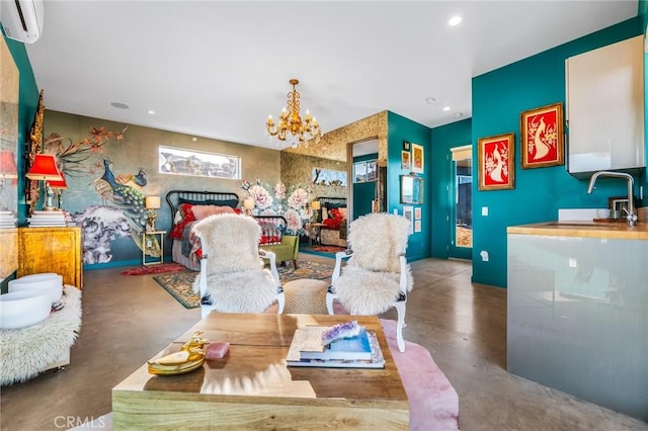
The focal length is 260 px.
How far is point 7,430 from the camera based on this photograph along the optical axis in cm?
126

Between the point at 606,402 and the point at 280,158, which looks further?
the point at 280,158

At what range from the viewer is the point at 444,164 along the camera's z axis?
218 inches

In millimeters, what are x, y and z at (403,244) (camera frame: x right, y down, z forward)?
(711, 258, 2359)

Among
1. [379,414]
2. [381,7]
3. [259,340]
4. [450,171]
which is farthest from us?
[450,171]

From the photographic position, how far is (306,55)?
300cm

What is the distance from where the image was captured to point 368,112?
4.82 m

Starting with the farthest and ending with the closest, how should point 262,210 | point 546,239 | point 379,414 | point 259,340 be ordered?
point 262,210, point 546,239, point 259,340, point 379,414

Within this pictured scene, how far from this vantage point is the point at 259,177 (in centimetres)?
704

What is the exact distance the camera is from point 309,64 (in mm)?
3188

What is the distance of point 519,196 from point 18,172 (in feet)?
18.1

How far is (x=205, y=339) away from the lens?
1218 millimetres

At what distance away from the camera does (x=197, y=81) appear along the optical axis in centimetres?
360

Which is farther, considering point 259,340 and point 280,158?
point 280,158

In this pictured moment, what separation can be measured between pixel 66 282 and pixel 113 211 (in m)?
2.66

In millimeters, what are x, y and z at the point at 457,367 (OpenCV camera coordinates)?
(900, 1030, 1783)

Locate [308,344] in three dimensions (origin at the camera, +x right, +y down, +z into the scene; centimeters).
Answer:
(-7, 56, 114)

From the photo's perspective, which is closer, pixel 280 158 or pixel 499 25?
pixel 499 25

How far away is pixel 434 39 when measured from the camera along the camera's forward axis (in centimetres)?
276

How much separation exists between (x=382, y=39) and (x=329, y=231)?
5109 millimetres

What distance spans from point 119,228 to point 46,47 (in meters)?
3.24

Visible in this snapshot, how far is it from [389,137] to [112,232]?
5508 millimetres

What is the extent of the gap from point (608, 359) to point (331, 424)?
1578 mm
